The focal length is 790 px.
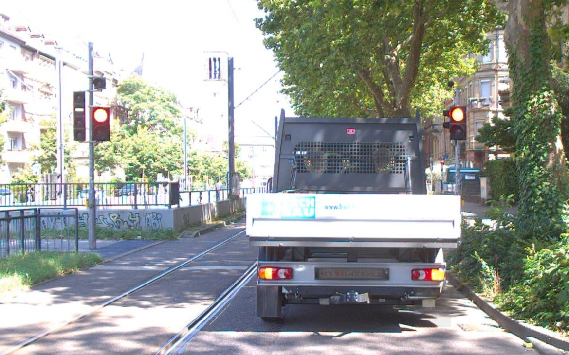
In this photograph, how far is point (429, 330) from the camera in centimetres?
809

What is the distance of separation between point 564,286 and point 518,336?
82cm

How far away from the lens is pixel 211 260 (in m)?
15.6

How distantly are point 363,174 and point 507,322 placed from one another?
8.53 ft

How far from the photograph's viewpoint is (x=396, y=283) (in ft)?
26.1

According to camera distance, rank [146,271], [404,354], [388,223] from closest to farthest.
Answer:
[404,354], [388,223], [146,271]

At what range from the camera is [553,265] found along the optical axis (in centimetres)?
853

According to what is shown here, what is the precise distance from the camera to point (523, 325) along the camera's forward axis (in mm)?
7866

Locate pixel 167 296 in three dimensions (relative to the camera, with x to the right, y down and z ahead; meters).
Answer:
(-1.58, 1.54, 10.79)

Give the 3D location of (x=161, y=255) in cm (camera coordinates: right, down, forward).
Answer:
(-262, 160, 1712)

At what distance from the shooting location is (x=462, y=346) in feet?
24.1

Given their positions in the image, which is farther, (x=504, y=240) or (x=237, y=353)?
(x=504, y=240)

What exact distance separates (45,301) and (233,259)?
5.47m

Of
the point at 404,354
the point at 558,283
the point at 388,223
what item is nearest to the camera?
the point at 404,354

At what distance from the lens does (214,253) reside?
17542 mm

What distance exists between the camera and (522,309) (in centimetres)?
862

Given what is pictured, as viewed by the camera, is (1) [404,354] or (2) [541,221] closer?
(1) [404,354]

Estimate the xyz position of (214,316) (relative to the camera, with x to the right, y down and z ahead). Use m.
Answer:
(-0.80, 1.54, 9.23)

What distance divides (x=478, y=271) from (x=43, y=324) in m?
6.18

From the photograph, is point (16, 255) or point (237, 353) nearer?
point (237, 353)

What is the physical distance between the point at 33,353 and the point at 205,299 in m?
3.38

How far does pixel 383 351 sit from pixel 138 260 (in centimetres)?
956

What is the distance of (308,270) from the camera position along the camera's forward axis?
8.06 meters
